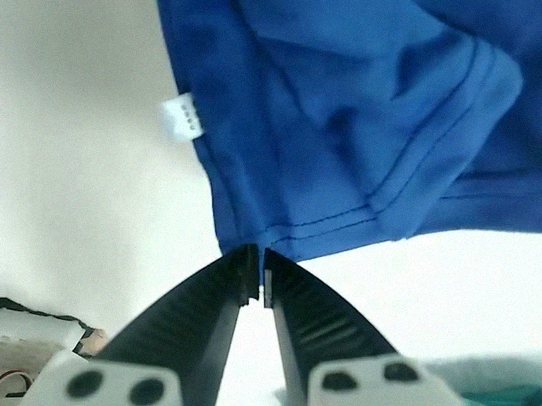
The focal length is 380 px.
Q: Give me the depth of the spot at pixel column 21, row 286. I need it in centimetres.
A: Depth: 22.1 centimetres.
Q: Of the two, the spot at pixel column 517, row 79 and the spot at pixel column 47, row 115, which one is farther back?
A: My answer is the spot at pixel column 47, row 115.
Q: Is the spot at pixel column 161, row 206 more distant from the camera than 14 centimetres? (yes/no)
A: Yes
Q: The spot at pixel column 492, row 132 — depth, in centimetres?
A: It's 15.2 centimetres away.
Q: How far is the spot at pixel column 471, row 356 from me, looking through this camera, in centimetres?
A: The spot at pixel column 471, row 356 sits about 21.4 centimetres away.
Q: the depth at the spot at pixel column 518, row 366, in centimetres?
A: The depth is 21.4 centimetres.
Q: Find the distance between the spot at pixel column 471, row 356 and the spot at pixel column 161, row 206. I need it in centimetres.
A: Around 18.6 centimetres.
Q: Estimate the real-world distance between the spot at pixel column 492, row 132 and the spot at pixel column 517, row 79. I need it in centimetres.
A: Approximately 2.1 centimetres.
